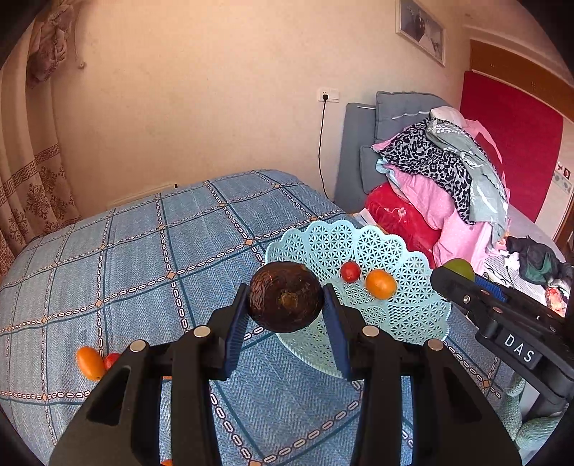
Q: If the wrist camera rolled 180 degrees about its lens axis, on which side of the orange fruit @ (381, 285) would the dark brown wrinkled fruit @ (286, 296) appear, right or left?
A: Right
Q: Pushing the orange fruit @ (381, 285) away from the dark brown wrinkled fruit @ (286, 296): right or left, camera view?
A: Right
Q: Suppose one were moved onto the camera's line of sight to the other, both keeping their distances. Which of the orange fruit @ (381, 285) or the dark brown wrinkled fruit @ (286, 296) would be blocked?
A: The orange fruit
Q: If the camera focused exactly on the dark brown wrinkled fruit @ (286, 296), would the orange fruit @ (381, 285) be blurred because it lies in front of the focus or behind the focus?
A: Behind the focus
